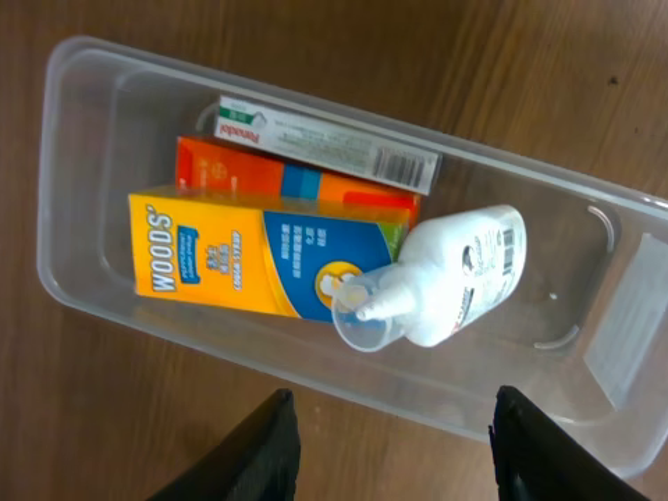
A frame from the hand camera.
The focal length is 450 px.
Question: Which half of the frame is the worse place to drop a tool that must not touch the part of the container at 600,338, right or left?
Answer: right

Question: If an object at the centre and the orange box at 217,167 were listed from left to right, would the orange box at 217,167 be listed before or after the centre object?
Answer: before

